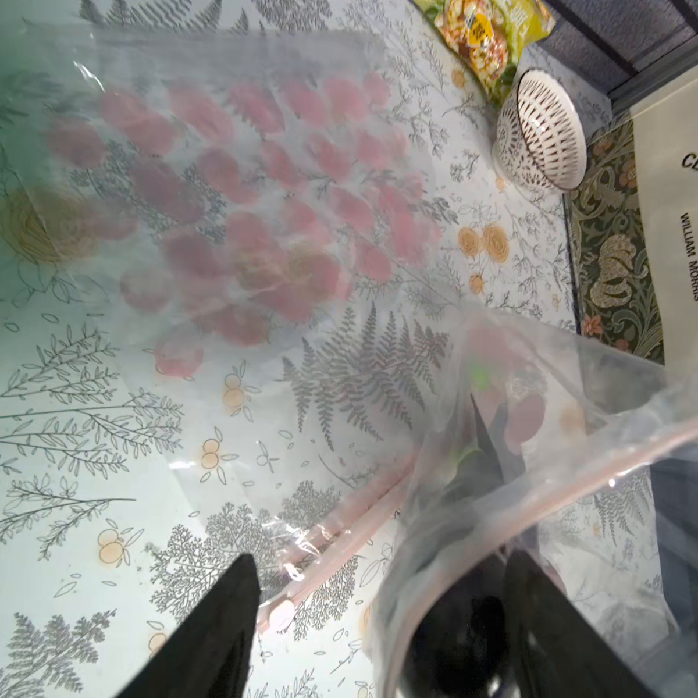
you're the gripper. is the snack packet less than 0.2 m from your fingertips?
no
